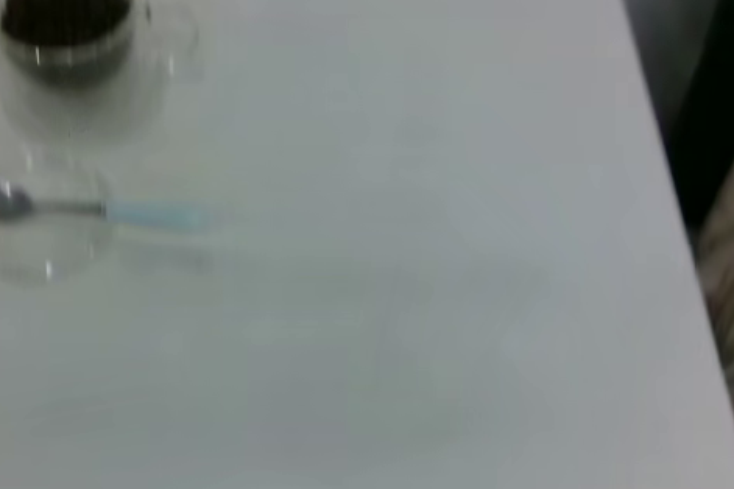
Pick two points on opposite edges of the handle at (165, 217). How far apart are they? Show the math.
Real size ≈ 5.9 cm
Edge pixels: (106, 216), (206, 218)
Size in the image = √((206 - 106)² + (218 - 216)²) = 100 px
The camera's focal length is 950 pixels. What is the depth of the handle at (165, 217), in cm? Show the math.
Depth = focal length × real size / size in the image = 950 × 5.9 / 100 = 56.0 cm
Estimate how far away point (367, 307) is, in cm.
53.2
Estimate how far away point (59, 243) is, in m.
0.549
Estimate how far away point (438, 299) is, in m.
0.534
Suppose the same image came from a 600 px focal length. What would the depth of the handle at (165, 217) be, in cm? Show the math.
Depth = focal length × real size / size in the image = 600 × 5.9 / 100 = 35.4 cm
